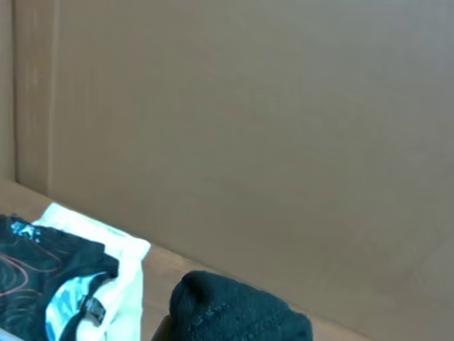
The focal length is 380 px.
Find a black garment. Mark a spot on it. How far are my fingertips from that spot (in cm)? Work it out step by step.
Where the fingertips would meet: at (188, 335), depth ≈ 9.5 cm
Black garment: at (27, 258), depth ≈ 62.6 cm
Ahead = object depth - fingertip depth = 62.6 - 9.5 = 53.1 cm
Right of the fingertips ≈ -27.5 cm
Down from the fingertips ≈ 6.0 cm
Total distance = √(ahead² + right² + down²) = √(53.1² + (-27.5)² + 6.0²) = 60.1 cm
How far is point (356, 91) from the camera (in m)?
0.593
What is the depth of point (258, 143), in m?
0.692
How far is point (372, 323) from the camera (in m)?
0.849
